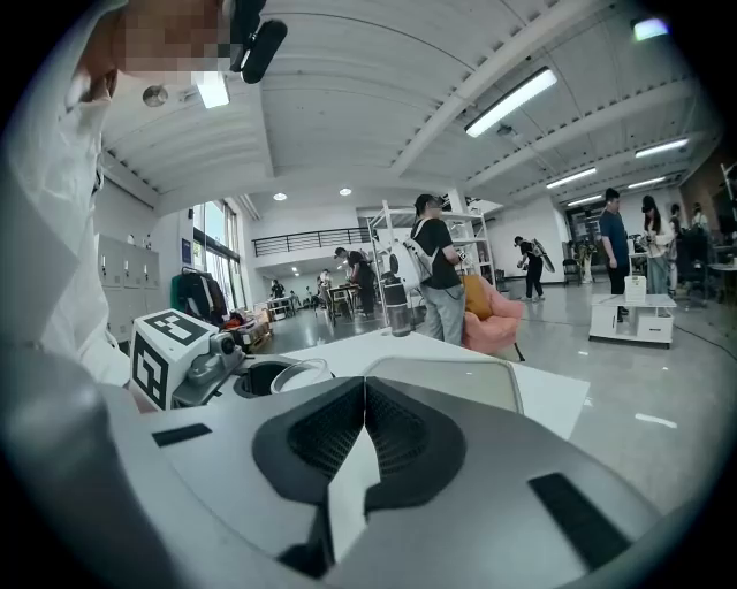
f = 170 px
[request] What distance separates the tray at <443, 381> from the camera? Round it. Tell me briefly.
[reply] Estimated at 0.4m.
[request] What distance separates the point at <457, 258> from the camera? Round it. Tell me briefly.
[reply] Estimated at 1.3m.
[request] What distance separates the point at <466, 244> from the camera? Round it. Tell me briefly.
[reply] Estimated at 3.0m.
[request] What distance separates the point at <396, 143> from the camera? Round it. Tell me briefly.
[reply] Estimated at 2.1m.
